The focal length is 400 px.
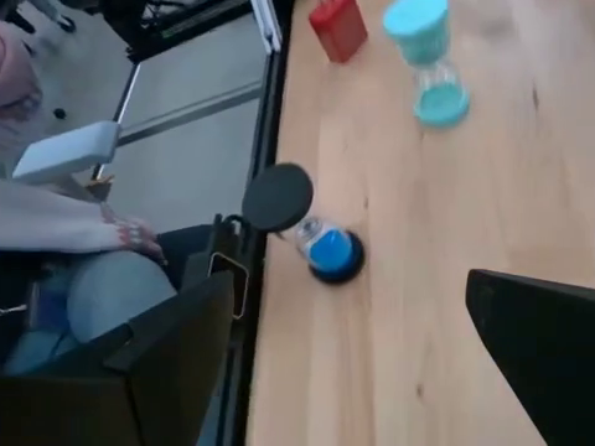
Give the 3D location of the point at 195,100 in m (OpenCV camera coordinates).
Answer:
(-0.136, -0.163, 0.545)

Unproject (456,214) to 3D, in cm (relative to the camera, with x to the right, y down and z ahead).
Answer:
(11.7, -0.6, 28.9)

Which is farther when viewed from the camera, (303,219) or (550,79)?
(550,79)

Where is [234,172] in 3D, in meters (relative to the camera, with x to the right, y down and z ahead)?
(-0.066, -0.054, 0.438)

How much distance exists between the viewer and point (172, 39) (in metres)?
0.621

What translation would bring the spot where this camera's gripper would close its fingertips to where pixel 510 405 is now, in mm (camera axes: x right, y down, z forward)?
(104, 85, 112)

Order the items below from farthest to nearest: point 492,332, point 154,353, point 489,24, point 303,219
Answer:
1. point 489,24
2. point 303,219
3. point 492,332
4. point 154,353

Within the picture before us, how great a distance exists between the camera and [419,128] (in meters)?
0.340

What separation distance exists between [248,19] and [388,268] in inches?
17.94

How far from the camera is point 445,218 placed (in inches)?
11.47

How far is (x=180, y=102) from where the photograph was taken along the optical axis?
562mm

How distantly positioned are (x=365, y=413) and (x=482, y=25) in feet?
1.137

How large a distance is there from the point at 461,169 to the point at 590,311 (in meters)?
0.255

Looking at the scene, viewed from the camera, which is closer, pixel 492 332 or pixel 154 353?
pixel 154 353

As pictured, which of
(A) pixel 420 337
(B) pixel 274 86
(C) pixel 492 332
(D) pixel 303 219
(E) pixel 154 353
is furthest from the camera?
(B) pixel 274 86

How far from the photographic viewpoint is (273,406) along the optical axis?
0.942 feet

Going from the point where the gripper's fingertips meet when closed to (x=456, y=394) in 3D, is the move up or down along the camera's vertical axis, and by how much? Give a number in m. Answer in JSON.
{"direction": "down", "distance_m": 0.084}

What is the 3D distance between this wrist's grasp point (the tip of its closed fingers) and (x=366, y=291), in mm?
192

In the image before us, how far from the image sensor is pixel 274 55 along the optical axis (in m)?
0.493

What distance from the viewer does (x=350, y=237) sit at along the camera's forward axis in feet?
1.019

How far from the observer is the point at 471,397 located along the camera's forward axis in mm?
231

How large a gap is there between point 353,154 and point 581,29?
20.8cm

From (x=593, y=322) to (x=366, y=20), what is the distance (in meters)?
0.452

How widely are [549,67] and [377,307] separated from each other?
0.771ft

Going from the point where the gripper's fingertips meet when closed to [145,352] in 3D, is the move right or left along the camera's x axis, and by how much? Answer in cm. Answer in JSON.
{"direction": "left", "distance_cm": 4.0}

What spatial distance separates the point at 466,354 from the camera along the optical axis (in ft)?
0.798

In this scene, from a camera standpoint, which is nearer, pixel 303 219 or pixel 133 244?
pixel 303 219
